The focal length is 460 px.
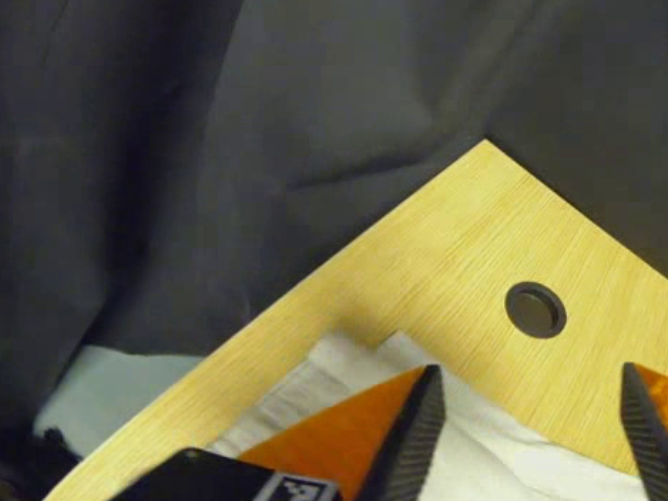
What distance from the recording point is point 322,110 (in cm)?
34.1

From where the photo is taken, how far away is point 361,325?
28.5 centimetres

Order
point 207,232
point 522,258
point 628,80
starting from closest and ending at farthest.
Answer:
point 628,80
point 522,258
point 207,232

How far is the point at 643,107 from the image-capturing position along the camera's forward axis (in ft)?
0.82

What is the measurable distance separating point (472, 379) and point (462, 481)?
0.08 meters

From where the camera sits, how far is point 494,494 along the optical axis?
0.23 m

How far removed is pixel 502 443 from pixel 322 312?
0.14 metres

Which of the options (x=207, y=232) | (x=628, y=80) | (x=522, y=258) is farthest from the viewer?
(x=207, y=232)

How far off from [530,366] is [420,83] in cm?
24.8

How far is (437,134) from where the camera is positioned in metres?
0.36

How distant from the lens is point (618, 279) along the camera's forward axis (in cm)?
34.6

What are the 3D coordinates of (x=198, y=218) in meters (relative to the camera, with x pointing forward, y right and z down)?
(0.470, -0.146, -0.031)

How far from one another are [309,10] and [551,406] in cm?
35.7

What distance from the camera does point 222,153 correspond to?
1.291ft

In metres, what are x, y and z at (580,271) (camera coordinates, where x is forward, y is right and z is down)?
(0.344, 0.204, 0.025)

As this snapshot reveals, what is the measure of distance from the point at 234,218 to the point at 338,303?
0.19 metres

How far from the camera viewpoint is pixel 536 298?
320 millimetres

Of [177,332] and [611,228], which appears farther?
[177,332]

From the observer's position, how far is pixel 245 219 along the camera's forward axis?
433 millimetres

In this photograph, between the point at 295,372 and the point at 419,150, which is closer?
the point at 295,372

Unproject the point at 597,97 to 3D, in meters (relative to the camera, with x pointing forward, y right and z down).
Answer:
(0.272, 0.187, -0.127)

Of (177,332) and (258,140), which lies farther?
(177,332)

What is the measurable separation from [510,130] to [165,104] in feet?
1.02
